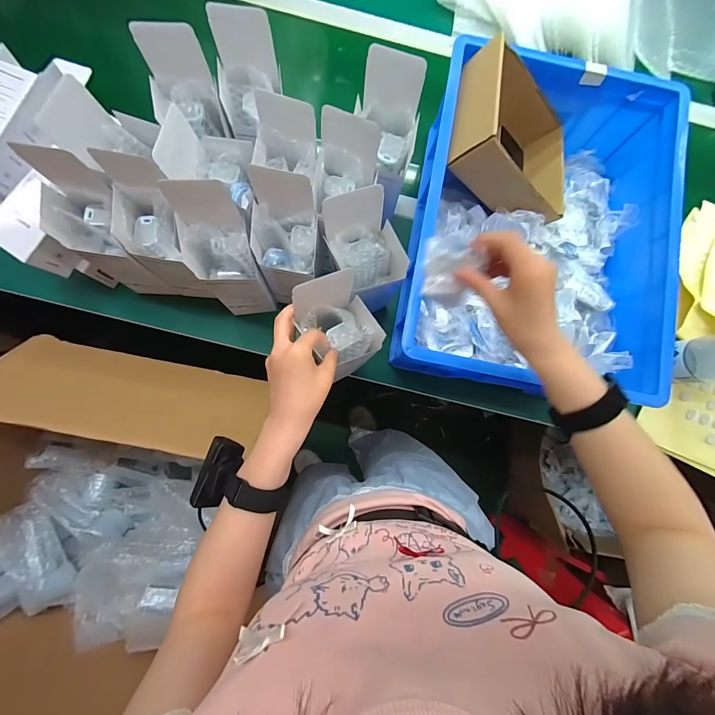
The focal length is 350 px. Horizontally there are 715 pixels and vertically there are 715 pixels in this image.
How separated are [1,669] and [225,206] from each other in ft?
2.744

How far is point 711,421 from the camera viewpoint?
549 mm

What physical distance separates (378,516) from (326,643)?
18.3 centimetres

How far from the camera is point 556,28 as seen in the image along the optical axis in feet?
2.078

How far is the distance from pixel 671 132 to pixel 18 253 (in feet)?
2.921

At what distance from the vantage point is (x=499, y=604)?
0.206 meters

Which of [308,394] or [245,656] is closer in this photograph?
[245,656]

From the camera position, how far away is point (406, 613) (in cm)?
21.2

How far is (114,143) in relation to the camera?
407mm

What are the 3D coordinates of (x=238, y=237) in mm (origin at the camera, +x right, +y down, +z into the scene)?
(-138, -140, 406)

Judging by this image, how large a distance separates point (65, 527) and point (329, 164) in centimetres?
82.0

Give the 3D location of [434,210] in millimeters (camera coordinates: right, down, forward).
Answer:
(101, -192, 456)

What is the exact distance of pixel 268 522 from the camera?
35.7cm

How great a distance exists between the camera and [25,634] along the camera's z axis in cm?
61.5

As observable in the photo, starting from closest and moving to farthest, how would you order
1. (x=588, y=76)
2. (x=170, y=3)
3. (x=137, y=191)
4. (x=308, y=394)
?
(x=308, y=394)
(x=137, y=191)
(x=588, y=76)
(x=170, y=3)

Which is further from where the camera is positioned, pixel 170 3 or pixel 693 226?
pixel 170 3

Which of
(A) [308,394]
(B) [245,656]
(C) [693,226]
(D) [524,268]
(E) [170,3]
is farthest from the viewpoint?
(E) [170,3]

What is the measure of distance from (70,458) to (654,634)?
934 mm

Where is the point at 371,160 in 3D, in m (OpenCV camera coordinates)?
(0.017, -0.237, 0.420)

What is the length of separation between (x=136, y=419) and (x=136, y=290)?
0.807 feet

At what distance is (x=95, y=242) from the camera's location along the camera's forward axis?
1.435 ft

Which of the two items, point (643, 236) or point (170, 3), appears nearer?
point (643, 236)

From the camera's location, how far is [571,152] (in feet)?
2.002
